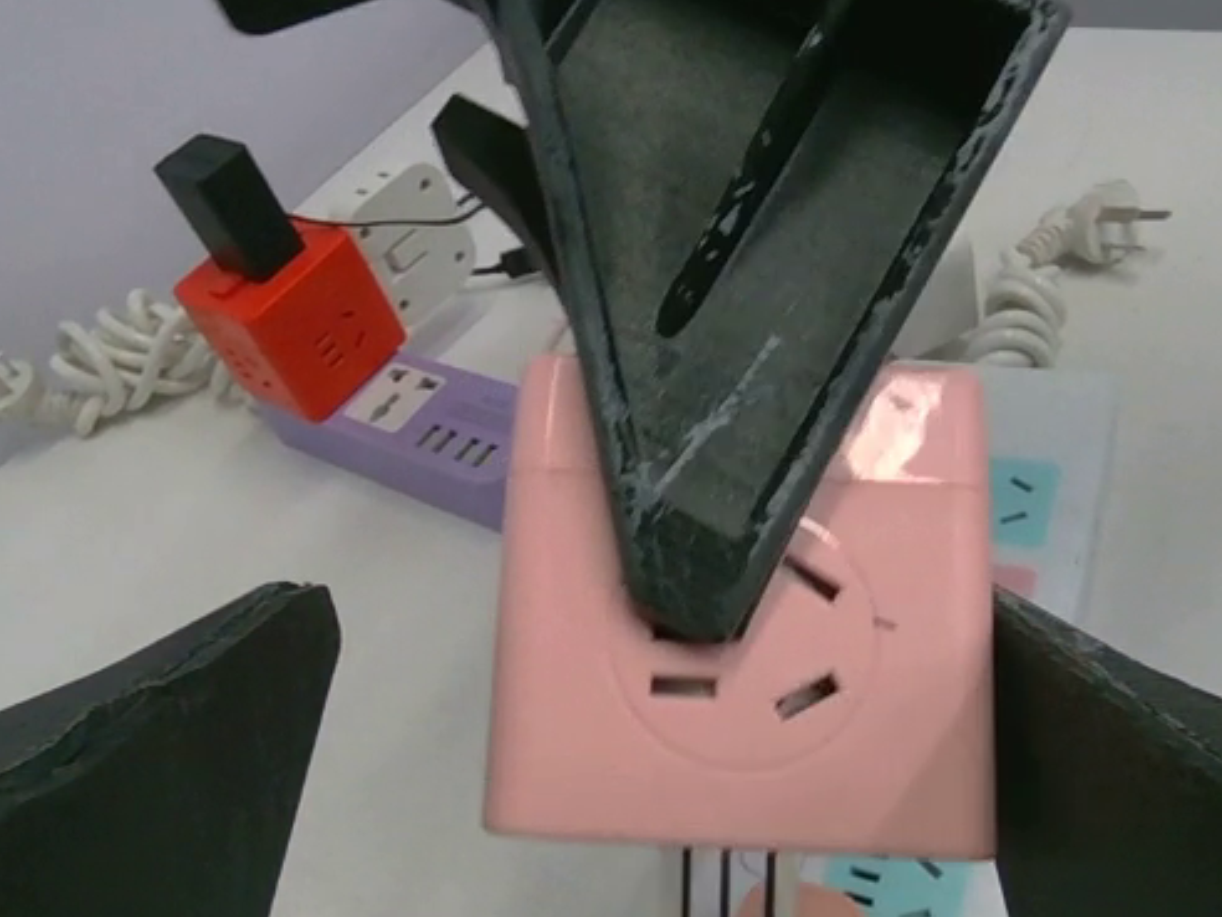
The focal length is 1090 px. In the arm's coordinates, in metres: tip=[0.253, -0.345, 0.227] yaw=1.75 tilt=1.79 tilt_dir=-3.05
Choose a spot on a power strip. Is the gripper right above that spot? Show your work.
Power strip: pixel (423, 433)
Where the gripper would land: (602, 608)
Gap right in the image ≈ -0.121 m
Gap up in the image ≈ 0.242 m
Image right, in the arm's axes = (cos(yaw), sin(yaw)) = (cos(1.75), sin(1.75)) = (-0.178, 0.984)
Image up, in the arm's axes = (-sin(yaw), cos(yaw)) = (-0.984, -0.178)
Move = gap right × image right + gap up × image up = -0.121 × (-0.178, 0.984) + 0.242 × (-0.984, -0.178) = (-0.217, -0.162) m
Target = tip + move = (0.253, -0.345) + (-0.217, -0.162) = (0.036, -0.507) m
Distance to move = √((-0.217)² + (-0.162)²) = 0.271 m
Lined up (within 0.02 m)? 0.271 ≥ 0.02, so no
